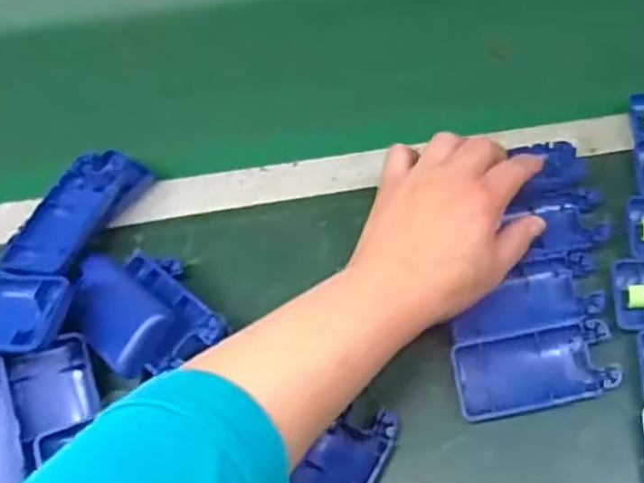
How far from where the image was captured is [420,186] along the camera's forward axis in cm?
41.5

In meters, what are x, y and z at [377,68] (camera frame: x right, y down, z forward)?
(0.048, -0.148, 0.603)

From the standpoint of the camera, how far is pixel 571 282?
16.83 inches

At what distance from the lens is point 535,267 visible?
0.434 meters

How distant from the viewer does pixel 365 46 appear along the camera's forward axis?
0.600 meters

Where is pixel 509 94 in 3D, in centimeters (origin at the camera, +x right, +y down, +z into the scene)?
(16.3, -12.9, 59.8)

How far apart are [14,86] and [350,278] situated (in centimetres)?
35.9

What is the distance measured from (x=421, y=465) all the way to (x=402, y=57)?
346mm

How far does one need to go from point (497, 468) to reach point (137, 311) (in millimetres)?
226

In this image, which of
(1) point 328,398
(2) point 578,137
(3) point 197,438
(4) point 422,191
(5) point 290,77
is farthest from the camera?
(5) point 290,77

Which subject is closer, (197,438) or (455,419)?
(197,438)

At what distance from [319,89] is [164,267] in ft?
0.687

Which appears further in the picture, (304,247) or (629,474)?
(304,247)

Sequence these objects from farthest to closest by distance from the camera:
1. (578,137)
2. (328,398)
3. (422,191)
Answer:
(578,137)
(422,191)
(328,398)

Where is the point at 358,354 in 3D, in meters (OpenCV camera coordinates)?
(0.019, 0.056, 0.361)

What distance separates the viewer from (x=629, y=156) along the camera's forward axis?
0.457 meters

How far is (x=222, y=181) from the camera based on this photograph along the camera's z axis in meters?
0.526

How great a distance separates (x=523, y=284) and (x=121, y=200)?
0.278m

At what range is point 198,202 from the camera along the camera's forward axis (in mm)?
520

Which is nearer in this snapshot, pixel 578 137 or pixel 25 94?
pixel 578 137

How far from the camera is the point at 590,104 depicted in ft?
1.901

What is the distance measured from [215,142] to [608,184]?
1.041 feet

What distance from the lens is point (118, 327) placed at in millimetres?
437
